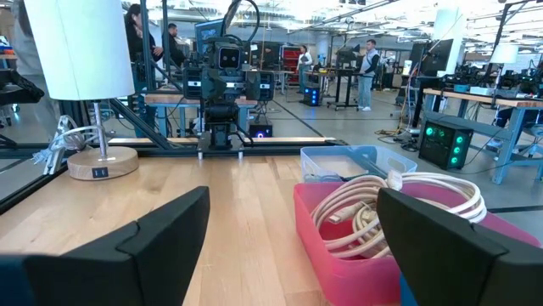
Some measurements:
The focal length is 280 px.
left or right of the gripper, the pink bin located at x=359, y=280? Answer: Right.
By how much should the gripper move forward to bring its tips level with the pink bin? Answer: ~127 mm.
